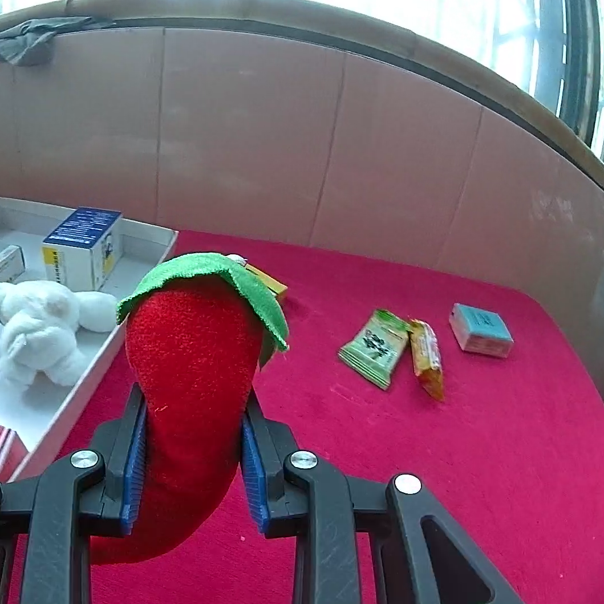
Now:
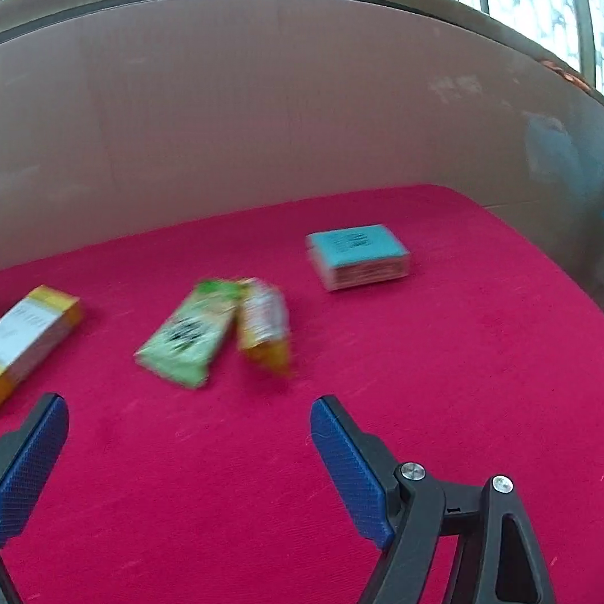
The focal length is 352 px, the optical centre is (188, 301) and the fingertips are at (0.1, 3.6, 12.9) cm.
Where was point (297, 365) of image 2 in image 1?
[442, 394]
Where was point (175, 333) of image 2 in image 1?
[369, 342]
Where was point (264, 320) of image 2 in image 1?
[434, 354]
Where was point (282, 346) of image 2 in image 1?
[440, 377]
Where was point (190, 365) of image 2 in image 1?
[381, 370]
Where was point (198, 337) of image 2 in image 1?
[385, 351]
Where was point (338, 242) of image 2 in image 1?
[474, 316]
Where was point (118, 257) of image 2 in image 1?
[305, 263]
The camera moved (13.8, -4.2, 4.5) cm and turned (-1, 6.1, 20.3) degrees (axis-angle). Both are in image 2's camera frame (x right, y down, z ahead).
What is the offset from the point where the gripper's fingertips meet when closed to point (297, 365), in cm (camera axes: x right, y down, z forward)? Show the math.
Match in image 1: (442, 394)
Lens distortion: too large to triangulate
Depth by eye ~ 22.0 cm
Right of the camera ~ 7.1 cm
Down from the camera ~ 4.2 cm
Offset = (right, down, depth) - fingertips = (7.1, 4.2, 22.0) - (0.1, 3.6, 12.9) = (7.0, 0.6, 9.1) cm
Would the fingertips close on that exact spot? no
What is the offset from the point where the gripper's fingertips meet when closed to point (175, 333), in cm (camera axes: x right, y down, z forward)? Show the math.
Match in image 1: (369, 342)
Lens distortion: too large to triangulate
Depth by eye ~ 24.4 cm
Right of the camera = (x - centre x) * depth / focal length = (175 - 188) * 24.4 / 352 = -0.9 cm
Down from the camera = (y - centre y) * depth / focal length = (333 - 301) * 24.4 / 352 = 2.2 cm
Offset = (right, down, depth) - fingertips = (-0.9, 2.2, 24.4) - (0.1, 3.6, 12.9) = (-1.0, -1.4, 11.5) cm
Would the fingertips close on that exact spot? no
